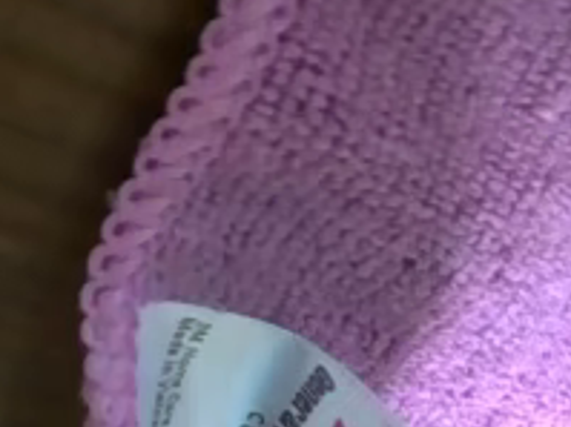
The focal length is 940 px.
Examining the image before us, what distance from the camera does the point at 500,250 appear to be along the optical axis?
9.0 centimetres

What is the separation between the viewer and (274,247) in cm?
7.9

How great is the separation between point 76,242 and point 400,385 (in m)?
0.039

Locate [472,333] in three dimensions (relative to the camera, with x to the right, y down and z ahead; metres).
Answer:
(0.018, 0.012, 0.094)

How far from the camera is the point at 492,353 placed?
0.318 ft

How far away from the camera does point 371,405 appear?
0.288 ft

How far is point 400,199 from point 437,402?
0.086 feet

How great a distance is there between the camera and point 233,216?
7.5cm

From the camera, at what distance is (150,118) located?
6.6 cm

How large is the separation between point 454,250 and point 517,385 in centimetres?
2.2

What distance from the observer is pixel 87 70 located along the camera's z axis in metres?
0.063

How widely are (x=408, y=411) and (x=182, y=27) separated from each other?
49 mm

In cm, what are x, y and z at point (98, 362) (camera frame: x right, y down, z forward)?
(-1.5, 1.2, 7.1)

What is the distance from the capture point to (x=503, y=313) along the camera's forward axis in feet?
0.310

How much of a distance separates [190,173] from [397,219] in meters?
0.021

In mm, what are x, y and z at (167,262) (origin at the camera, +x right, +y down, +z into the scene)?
(-10, 4, 74)

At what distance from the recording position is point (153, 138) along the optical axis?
0.067 metres
